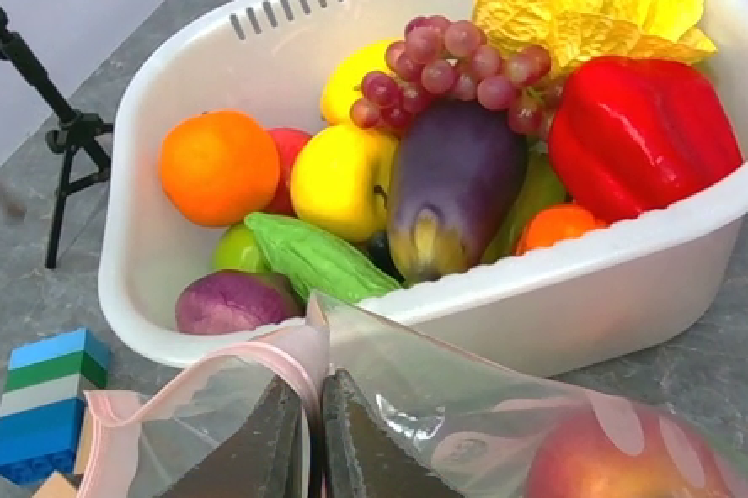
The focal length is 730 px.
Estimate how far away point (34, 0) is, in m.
0.810
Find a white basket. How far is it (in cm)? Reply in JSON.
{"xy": [568, 307], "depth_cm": 32.9}
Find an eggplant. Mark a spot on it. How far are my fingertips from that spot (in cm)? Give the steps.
Where the fingertips would meet: at (312, 384), depth ≈ 15.0 cm
Eggplant: at (459, 169), depth ≈ 37.0 cm
Forward = object depth - fingertip depth = 37.0 - 15.0 = 22.0 cm
Right of the fingertips ≈ 7.2 cm
Down from the fingertips ≈ -8.4 cm
Distance = sqrt(forward^2 + right^2 + down^2) = sqrt(22.0^2 + 7.2^2 + (-8.4)^2) = 24.6 cm
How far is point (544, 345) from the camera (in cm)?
36.5
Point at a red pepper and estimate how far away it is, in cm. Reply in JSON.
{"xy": [642, 147], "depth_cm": 31.5}
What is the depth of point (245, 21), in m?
0.480
